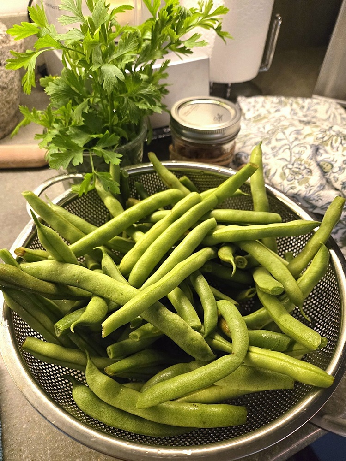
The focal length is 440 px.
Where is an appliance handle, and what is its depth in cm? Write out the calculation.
Pixel: (271, 44)
Endpoints: (264, 71), (279, 14)
Span in pixels = √((279 − 264)² + (71 − 14)²) = 59 px
Real span ≈ 7.6 cm
Distance from the camera = focal length × real span / span in pixels = 440 × 7.6 / 59 = 56.7 cm
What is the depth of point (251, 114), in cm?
54.2
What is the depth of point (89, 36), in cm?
32.1
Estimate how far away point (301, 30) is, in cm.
61.6
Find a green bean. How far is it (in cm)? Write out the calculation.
Pixel: (122, 298)
Endpoints: (2, 264), (212, 355)
Span in pixels = √((212 − 2)² + (355 − 264)²) = 229 px
Real span ≈ 15.6 cm
Distance from the camera = focal length × real span / span in pixels = 440 × 15.6 / 229 = 30.0 cm
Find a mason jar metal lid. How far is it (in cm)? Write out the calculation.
Pixel: (205, 119)
Endpoints: (170, 117), (239, 121)
Span in pixels = √((239 − 170)² + (121 − 117)²) = 69 px
Real span ≈ 6.8 cm
Distance from the camera = focal length × real span / span in pixels = 440 × 6.8 / 69 = 43.4 cm
